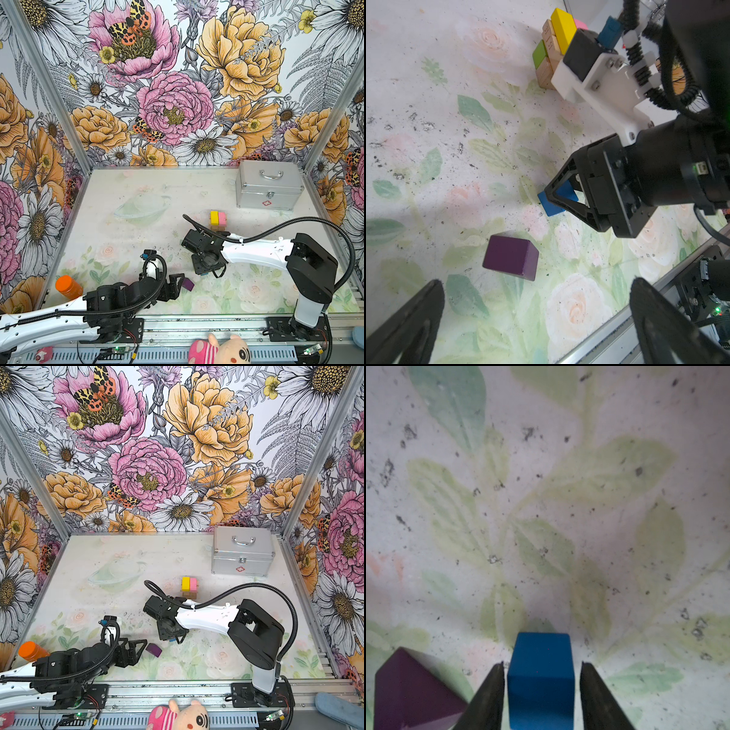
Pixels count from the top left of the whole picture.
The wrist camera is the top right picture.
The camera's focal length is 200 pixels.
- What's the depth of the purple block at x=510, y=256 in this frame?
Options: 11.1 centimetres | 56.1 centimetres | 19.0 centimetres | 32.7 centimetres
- 19.0 centimetres
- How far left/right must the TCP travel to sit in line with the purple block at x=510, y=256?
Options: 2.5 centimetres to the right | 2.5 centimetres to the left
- 2.5 centimetres to the left
